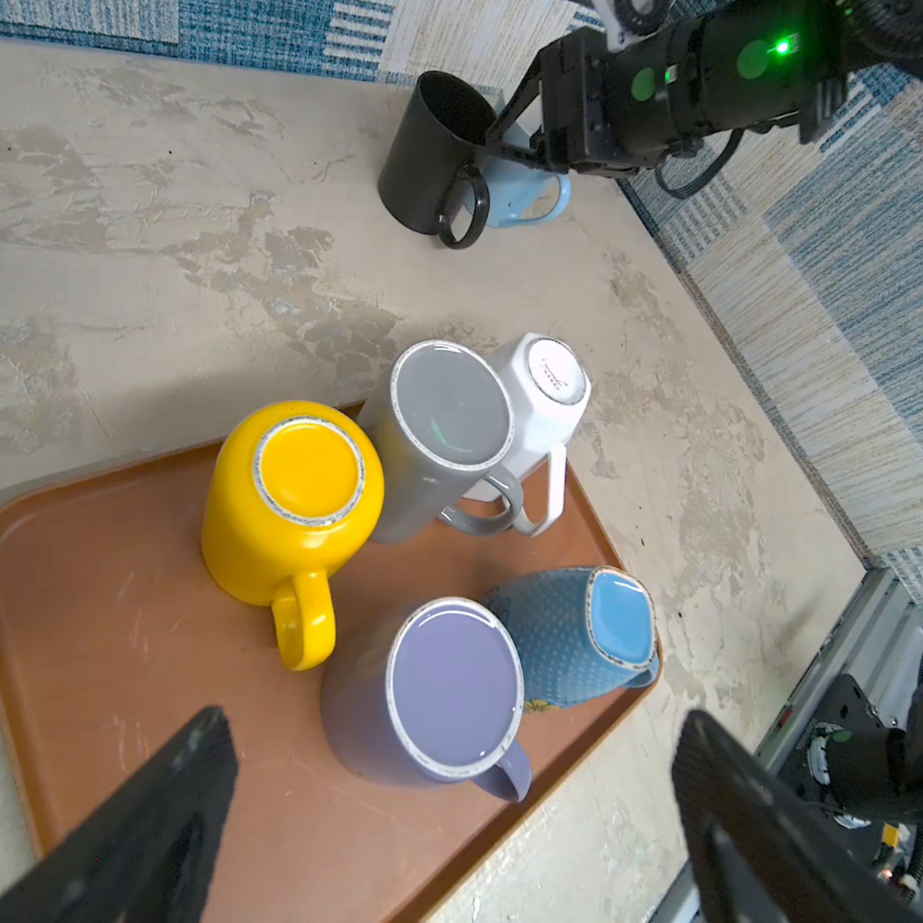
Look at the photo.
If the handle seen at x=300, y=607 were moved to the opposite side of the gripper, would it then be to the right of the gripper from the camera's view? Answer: yes
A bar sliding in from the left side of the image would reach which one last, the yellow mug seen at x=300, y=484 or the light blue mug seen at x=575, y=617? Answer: the light blue mug
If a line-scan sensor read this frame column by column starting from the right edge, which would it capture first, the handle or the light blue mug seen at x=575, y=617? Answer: the light blue mug
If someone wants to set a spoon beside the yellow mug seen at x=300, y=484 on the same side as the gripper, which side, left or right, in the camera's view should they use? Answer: right
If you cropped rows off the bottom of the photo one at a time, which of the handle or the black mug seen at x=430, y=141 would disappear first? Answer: the handle
